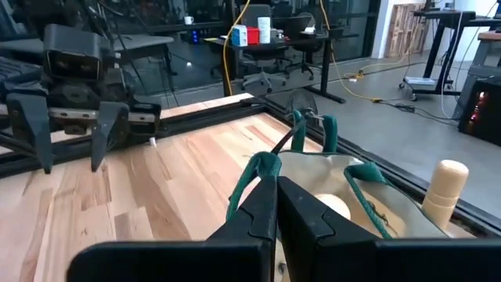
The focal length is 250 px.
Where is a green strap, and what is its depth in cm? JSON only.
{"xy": [365, 172], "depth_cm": 21.0}
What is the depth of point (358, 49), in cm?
478.5
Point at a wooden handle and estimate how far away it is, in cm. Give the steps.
Location: (451, 171)
Edges: (431, 220), (456, 161)
Size in the image = √((456 − 431)² + (220 − 161)²) = 64 px
Real size ≈ 4.2 cm
Distance from the camera = focal length × real size / size in the image = 250 × 4.2 / 64 = 16.4 cm
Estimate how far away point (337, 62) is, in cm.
463.5
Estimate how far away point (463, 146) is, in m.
2.06
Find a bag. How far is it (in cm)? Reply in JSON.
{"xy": [329, 172], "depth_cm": 25.1}
